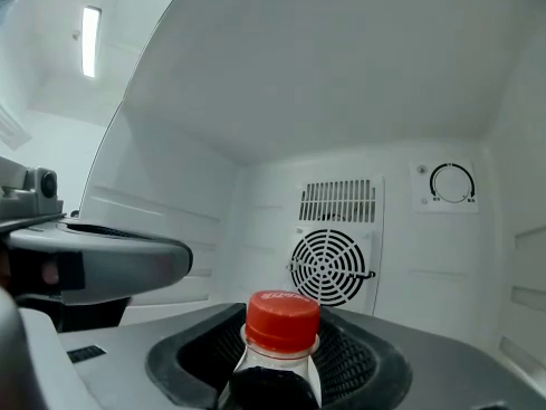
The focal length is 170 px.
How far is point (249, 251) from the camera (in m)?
0.253
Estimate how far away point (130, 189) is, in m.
0.163
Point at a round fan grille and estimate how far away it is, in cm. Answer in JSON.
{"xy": [329, 266], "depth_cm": 18.4}
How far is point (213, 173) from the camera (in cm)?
25.0
